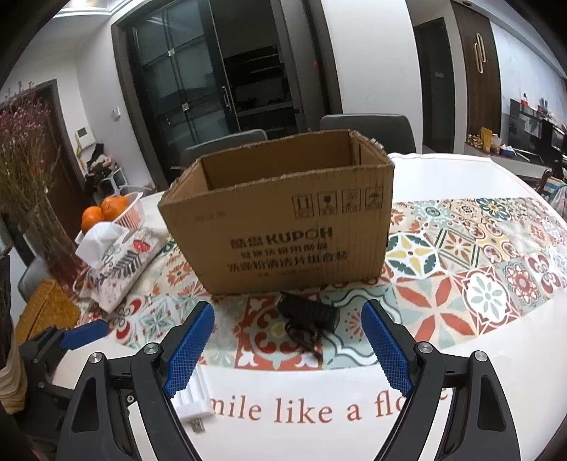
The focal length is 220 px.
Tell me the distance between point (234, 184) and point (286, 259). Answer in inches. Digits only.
6.5

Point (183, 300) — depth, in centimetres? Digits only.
28.7

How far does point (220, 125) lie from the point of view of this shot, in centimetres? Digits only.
138.0

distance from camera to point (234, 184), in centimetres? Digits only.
32.4

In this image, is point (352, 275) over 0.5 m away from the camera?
No

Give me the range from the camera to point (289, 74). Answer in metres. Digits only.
1.228

